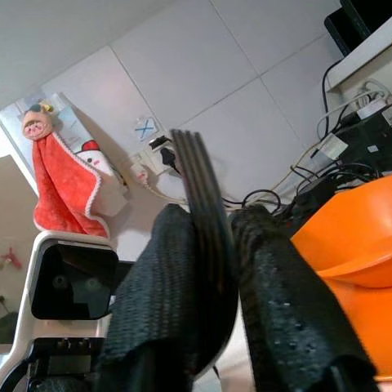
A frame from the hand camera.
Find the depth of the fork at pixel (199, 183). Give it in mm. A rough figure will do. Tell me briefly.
Around 91 millimeters.

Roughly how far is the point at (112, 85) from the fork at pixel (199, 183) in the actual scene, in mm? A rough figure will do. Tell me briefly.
About 824 millimeters, straight-line.

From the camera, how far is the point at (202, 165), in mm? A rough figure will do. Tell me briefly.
Approximately 94 millimeters.

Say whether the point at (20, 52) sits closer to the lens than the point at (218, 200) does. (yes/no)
no

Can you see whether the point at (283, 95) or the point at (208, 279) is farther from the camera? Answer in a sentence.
My answer is the point at (283, 95).

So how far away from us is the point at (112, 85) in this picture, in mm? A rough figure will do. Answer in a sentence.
The depth is 834 millimeters.

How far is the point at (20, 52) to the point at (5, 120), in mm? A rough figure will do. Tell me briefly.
About 183 millimeters.

